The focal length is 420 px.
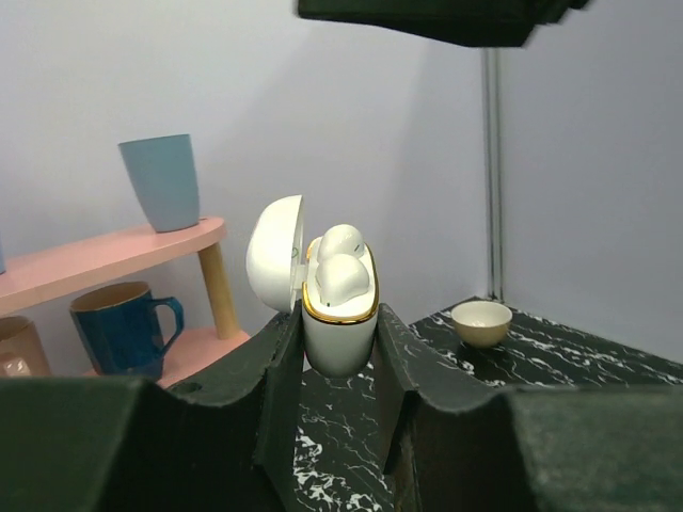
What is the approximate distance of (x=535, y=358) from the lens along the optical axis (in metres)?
0.760

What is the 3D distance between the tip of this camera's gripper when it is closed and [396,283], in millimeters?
775

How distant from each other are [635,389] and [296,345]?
88mm

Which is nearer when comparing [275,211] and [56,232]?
[275,211]

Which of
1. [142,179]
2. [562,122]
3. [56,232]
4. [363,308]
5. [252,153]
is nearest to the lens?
[363,308]

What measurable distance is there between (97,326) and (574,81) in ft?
2.870

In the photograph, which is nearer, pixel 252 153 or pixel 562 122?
pixel 252 153

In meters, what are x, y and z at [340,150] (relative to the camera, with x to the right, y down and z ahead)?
(-0.004, -0.203, 0.772)

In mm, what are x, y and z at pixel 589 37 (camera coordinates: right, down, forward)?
(441, -398, 735)

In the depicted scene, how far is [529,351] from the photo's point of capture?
30.91 inches

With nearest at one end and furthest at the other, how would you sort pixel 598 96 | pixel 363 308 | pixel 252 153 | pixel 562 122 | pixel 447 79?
1. pixel 363 308
2. pixel 252 153
3. pixel 598 96
4. pixel 562 122
5. pixel 447 79

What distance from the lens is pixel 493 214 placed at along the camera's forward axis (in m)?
1.007

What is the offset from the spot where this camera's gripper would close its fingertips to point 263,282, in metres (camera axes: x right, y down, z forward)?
(-0.020, -0.013, -0.038)

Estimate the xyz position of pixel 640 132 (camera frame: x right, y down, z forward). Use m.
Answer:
(0.512, -0.219, 0.708)

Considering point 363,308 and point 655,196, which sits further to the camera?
point 655,196

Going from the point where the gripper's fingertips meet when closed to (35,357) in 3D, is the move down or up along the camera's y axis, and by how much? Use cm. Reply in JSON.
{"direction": "down", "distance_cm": 7.6}

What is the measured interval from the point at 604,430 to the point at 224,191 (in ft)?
2.260

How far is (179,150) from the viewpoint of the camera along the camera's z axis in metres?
0.463

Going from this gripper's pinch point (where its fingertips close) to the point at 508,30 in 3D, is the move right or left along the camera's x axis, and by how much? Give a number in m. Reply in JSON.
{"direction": "right", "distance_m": 0.060}

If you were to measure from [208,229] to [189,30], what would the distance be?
0.334 meters

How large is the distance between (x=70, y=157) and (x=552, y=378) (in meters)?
0.811

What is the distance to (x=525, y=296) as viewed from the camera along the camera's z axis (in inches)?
39.65

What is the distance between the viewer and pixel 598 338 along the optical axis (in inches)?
31.21

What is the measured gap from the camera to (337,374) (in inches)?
4.88

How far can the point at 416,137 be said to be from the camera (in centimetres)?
85.8

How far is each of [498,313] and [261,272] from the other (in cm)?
80.1

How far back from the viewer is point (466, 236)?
100.2 centimetres
